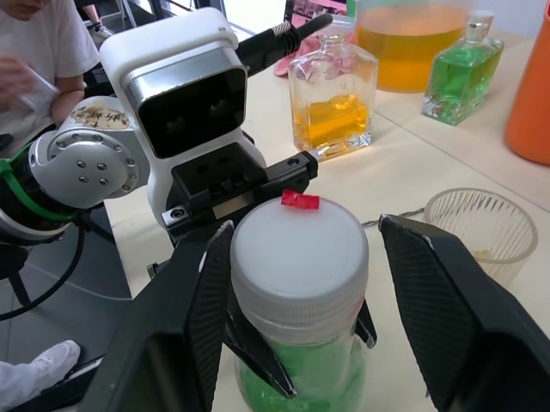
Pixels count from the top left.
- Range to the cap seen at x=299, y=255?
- 0.097 m or so.
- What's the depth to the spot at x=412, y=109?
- About 0.505 m.
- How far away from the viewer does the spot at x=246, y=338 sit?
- It's about 0.120 m away.
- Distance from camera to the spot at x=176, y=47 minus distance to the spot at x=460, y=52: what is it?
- That's about -0.321 m.
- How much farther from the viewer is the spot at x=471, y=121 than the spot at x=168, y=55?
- Close to 0.363 m.
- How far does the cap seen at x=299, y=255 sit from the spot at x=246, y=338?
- It's about 0.044 m.
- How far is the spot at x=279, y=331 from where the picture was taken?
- Maybe 0.100 m.
